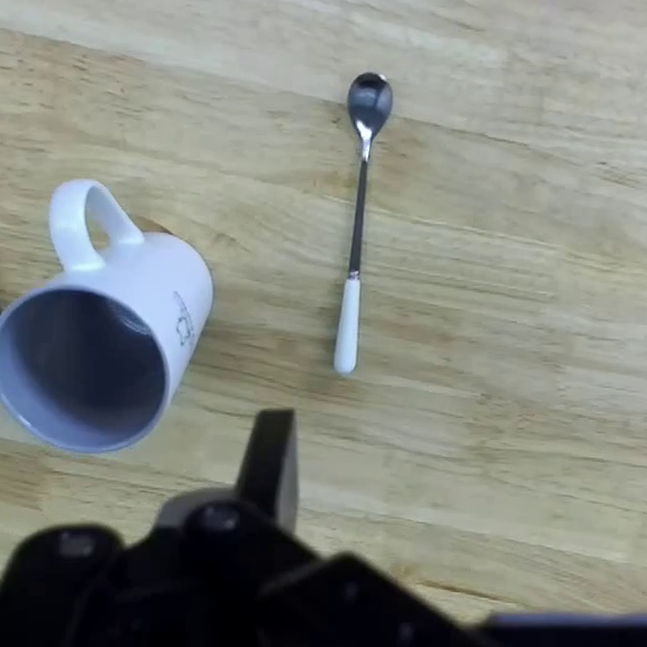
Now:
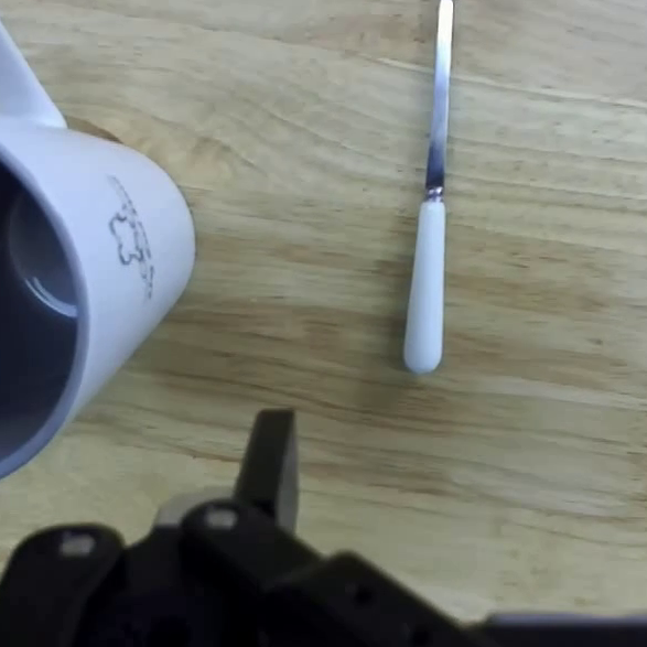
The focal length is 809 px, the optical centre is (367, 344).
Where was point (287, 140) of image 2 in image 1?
[268, 237]
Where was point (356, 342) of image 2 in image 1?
[306, 352]
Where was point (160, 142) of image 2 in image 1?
[194, 234]
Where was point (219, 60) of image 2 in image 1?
[230, 190]
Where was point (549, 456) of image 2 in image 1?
[418, 422]
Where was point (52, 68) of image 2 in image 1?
[131, 188]
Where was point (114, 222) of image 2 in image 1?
[177, 324]
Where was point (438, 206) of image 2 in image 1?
[355, 282]
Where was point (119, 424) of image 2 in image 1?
hidden
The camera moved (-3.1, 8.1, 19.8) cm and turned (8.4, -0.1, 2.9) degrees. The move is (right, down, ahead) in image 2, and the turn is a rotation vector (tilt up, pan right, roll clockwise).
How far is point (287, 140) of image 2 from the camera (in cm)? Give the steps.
In image 1: (268, 237)
Lens distortion: small
Corrected for the turn = (268, 237) rotated by (-8.4, 0.1, -2.9) degrees = (268, 361)
Shift in y = 361 - 140 = 221 px
Pixels from centre = 361 - 344 = 17 px
Depth = (focal length · move down - pixels from centre · move ahead) / shift = (809 · 8.1 - 17 · 19.8) / 221 = (6552.9 - 336.6) / 221 = 6216.3 / 221 = 28.1 cm
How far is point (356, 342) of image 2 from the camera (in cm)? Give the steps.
In image 1: (306, 352)
Lens distortion: small
Corrected for the turn = (306, 352) rotated by (-8.4, 0.1, -2.9) degrees = (310, 475)
Shift in y = 475 - 342 = 133 px
Pixels from centre = 475 - 344 = 131 px
Depth = (focal length · move down - pixels from centre · move ahead) / shift = (809 · 8.1 - 131 · 19.8) / 133 = (6552.9 - 2593.8) / 133 = 3959.1 / 133 = 29.8 cm
